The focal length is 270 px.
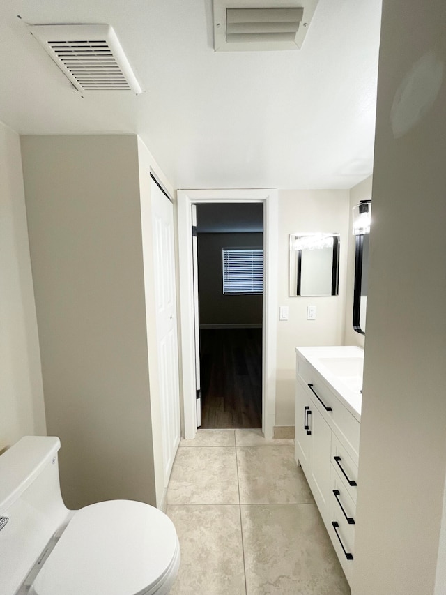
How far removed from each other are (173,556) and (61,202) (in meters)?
1.55

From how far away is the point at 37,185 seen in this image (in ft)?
4.22

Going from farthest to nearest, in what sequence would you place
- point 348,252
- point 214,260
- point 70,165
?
1. point 214,260
2. point 348,252
3. point 70,165

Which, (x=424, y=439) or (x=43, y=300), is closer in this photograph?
(x=424, y=439)

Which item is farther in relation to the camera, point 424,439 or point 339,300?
point 339,300

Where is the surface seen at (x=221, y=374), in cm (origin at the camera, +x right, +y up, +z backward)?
(-1, -109, -382)

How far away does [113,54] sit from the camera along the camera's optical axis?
0.76 metres

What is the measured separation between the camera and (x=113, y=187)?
130 centimetres

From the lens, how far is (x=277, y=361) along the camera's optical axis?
2332 mm

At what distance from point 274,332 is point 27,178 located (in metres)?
1.90

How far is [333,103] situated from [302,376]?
1.58 meters

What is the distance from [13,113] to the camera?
1.09m

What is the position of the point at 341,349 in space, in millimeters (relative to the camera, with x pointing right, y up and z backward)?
(878, -386, -2010)

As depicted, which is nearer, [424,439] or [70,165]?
[424,439]

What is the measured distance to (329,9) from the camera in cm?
65

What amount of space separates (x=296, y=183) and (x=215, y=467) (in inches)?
88.0

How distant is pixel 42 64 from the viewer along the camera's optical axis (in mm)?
815

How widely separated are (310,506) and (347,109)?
216 cm

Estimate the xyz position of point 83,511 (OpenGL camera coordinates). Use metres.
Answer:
(-0.59, -0.90, -1.15)

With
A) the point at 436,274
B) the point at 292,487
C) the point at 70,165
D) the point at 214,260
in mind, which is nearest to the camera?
the point at 436,274

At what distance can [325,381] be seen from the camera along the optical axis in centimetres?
146

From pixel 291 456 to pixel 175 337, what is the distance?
133 centimetres

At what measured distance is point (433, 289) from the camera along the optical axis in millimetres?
529
